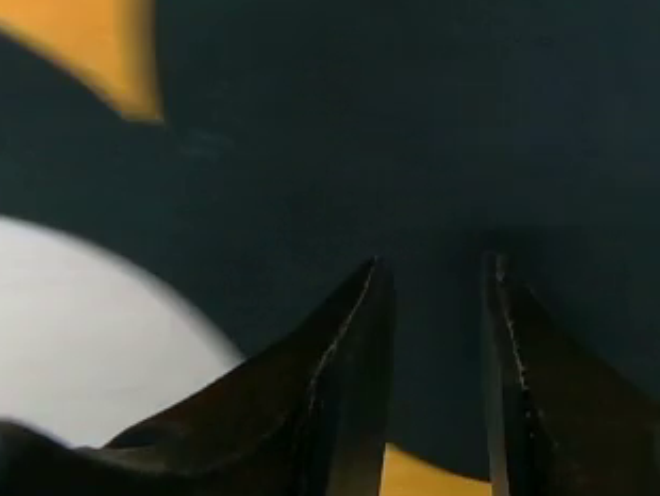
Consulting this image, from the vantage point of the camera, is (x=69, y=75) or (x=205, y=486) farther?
(x=69, y=75)

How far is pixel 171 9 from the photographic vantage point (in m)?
0.18

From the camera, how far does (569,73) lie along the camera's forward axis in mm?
160

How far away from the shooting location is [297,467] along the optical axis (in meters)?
0.08

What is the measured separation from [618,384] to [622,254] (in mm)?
85

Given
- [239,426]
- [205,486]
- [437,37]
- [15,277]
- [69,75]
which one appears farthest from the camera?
[15,277]

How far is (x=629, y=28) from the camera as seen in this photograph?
0.506 ft

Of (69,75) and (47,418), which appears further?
(47,418)

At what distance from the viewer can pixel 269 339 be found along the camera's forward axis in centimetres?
19.4

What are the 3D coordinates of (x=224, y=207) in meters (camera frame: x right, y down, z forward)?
(-0.022, -0.009, 0.186)

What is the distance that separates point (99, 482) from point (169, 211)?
14.8 centimetres

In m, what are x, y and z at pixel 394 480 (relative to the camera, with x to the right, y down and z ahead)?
(0.015, 0.052, 0.195)

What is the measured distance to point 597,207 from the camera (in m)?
0.17

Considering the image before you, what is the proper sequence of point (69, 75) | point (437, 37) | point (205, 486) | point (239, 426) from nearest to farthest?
point (205, 486) < point (239, 426) < point (437, 37) < point (69, 75)

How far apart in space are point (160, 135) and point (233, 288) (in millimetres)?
37

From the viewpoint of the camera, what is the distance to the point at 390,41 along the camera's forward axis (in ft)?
0.55

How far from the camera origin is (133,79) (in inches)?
7.21

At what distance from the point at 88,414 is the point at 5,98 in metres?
0.08

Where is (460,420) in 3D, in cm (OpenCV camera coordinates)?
(2.9, 3.8, 18.7)

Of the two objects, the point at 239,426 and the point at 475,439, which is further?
the point at 475,439

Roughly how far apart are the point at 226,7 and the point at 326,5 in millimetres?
21

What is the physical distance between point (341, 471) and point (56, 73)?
0.12 meters

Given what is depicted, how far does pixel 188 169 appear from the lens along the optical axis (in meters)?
0.19
